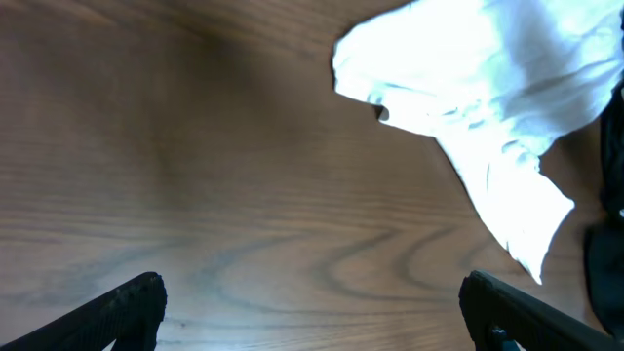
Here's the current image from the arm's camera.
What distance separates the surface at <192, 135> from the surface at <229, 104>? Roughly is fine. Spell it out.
Four centimetres

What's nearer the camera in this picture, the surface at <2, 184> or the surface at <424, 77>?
The surface at <2, 184>

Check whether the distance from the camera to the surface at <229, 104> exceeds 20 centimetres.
Yep

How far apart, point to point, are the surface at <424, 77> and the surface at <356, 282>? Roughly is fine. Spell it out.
Twenty-six centimetres

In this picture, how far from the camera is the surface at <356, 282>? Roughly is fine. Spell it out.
Thirty-three centimetres

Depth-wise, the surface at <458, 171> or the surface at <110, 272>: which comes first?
The surface at <110, 272>

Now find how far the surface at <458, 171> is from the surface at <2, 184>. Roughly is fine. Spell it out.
Forty-four centimetres

